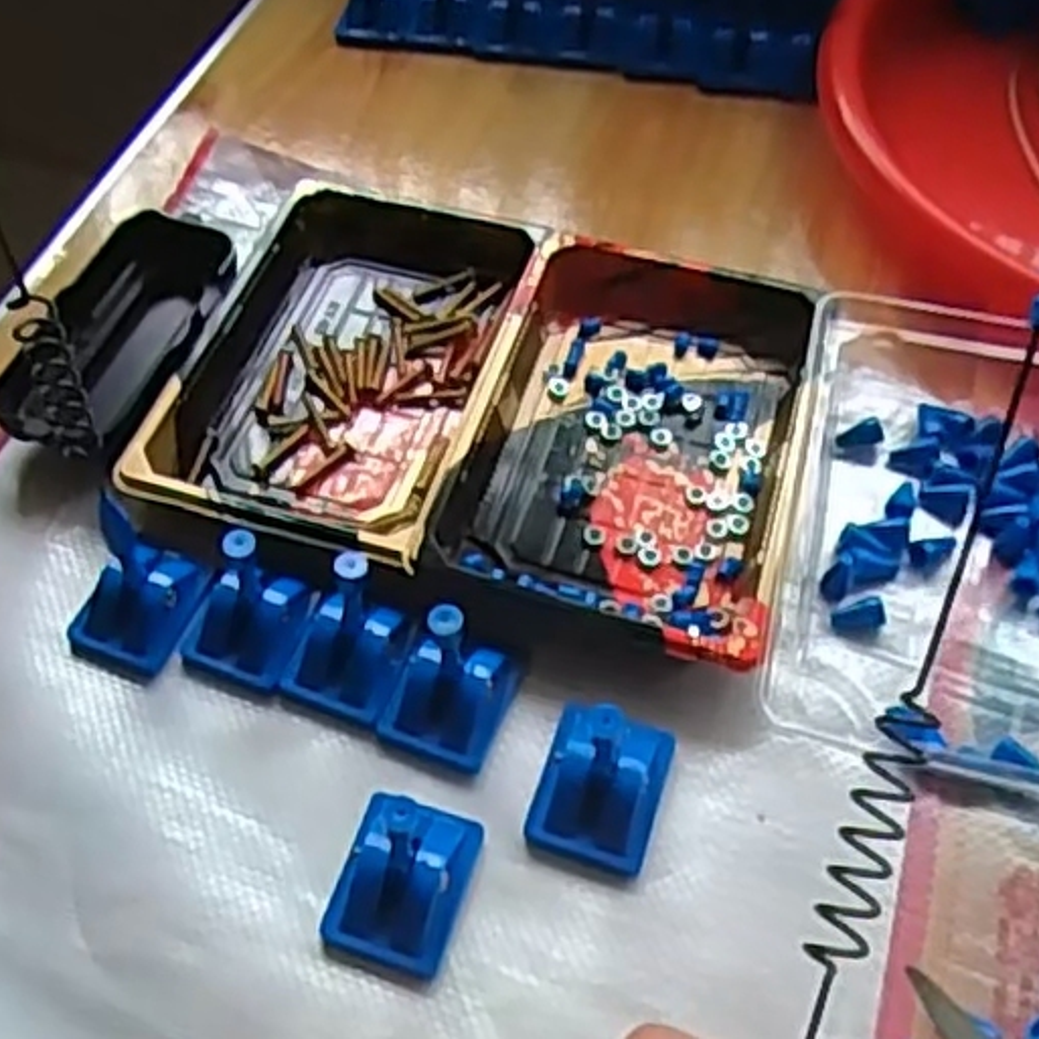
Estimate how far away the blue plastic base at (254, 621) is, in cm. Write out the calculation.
Edges: (254, 534), (203, 673)
Real span ~ 4.6 cm
Apparent span = sqrt((254 - 203)**2 + (673 - 534)**2) = 148 px
Focal length ~ 1250 px
Distance from the camera = focal length * real span / apparent span = 1250 * 4.6 / 148 = 38.9 cm
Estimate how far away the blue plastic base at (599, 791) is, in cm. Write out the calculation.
Edges: (624, 712), (573, 862)
Real span ~ 4.5 cm
Apparent span = sqrt((624 - 573)**2 + (862 - 712)**2) = 158 px
Distance from the camera = focal length * real span / apparent span = 1250 * 4.5 / 158 = 35.6 cm
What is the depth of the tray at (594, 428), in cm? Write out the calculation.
Edges: (671, 260), (591, 614)
Real span ~ 12.3 cm
Apparent span = sqrt((671 - 591)**2 + (614 - 260)**2) = 363 px
Distance from the camera = focal length * real span / apparent span = 1250 * 12.3 / 363 = 42.4 cm
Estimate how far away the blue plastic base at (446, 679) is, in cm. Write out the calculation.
Edges: (458, 607), (393, 748)
Real span ~ 4.6 cm
Apparent span = sqrt((458 - 393)**2 + (748 - 607)**2) = 155 px
Distance from the camera = focal length * real span / apparent span = 1250 * 4.6 / 155 = 37.1 cm
